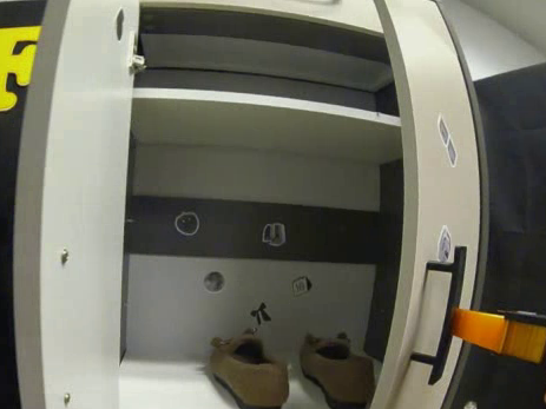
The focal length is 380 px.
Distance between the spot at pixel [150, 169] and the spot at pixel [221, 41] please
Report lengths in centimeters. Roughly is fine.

29 centimeters.

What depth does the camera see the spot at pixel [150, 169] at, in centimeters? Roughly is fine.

66 centimeters.

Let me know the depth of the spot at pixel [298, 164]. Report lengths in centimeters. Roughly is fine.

74 centimeters.

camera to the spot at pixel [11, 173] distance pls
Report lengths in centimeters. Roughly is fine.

72 centimeters.

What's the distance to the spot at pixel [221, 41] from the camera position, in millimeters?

571 millimeters.

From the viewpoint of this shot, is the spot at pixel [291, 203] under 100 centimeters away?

Yes.

